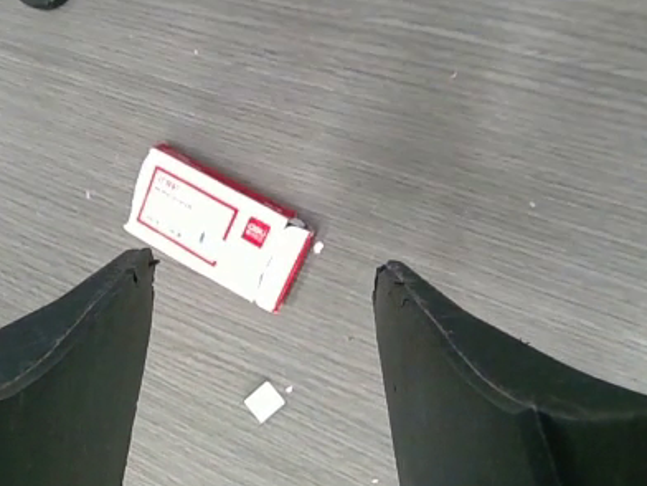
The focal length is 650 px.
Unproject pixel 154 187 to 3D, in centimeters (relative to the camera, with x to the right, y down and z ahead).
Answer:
(-7.1, -2.3, 26.7)

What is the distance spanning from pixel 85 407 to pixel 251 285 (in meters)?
0.164

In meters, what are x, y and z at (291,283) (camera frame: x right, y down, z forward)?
(-0.013, 0.016, 0.261)

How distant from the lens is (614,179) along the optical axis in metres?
0.223

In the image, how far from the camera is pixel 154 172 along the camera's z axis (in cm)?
26.6

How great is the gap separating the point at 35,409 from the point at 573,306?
0.653 ft

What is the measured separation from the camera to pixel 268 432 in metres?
0.283

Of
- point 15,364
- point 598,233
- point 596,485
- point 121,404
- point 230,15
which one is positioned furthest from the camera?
point 230,15

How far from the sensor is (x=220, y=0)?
25.5 centimetres

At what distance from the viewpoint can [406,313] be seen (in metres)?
0.115

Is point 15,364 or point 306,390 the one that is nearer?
point 15,364

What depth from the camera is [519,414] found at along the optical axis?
0.065 meters

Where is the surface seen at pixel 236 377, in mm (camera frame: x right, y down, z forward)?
(-38, 58, 283)

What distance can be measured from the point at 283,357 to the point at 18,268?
5.70 inches

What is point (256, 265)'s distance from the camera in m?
0.257

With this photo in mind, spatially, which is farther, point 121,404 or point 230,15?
point 230,15

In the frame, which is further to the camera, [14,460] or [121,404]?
[121,404]

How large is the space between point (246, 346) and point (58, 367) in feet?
0.646

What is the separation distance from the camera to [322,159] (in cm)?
25.3

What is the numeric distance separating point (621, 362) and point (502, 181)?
0.241 ft

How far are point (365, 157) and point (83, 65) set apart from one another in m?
0.138

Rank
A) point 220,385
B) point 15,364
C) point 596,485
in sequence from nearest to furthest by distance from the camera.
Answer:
point 596,485 → point 15,364 → point 220,385

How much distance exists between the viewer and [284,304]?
0.270 m
